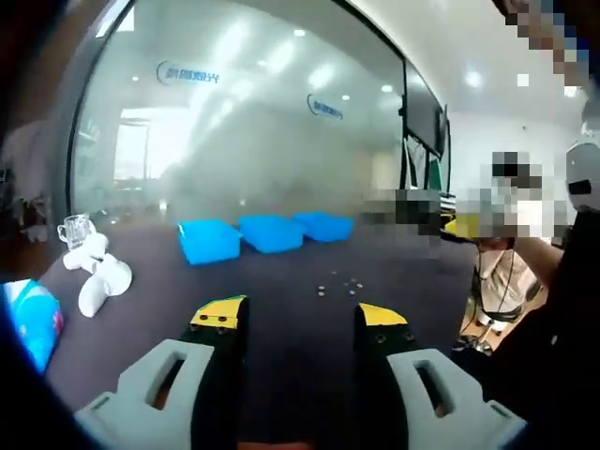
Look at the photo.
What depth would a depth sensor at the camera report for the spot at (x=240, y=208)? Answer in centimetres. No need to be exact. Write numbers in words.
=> Seventy-one centimetres.
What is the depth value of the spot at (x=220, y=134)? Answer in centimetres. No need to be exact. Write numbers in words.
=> Sixty centimetres.
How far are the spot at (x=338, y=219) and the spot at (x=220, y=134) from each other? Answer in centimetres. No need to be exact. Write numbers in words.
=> Forty-nine centimetres.
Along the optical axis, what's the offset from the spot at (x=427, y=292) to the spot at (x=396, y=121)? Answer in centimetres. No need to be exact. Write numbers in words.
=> One hundred seven centimetres.
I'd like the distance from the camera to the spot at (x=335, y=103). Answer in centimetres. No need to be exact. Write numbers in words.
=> Ninety centimetres.
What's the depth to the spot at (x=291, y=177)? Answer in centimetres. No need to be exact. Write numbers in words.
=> Eighty-two centimetres.
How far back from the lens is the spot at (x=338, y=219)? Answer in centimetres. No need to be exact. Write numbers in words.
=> Sixty-three centimetres.
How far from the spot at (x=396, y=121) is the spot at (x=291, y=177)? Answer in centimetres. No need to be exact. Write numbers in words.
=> One hundred twelve centimetres.
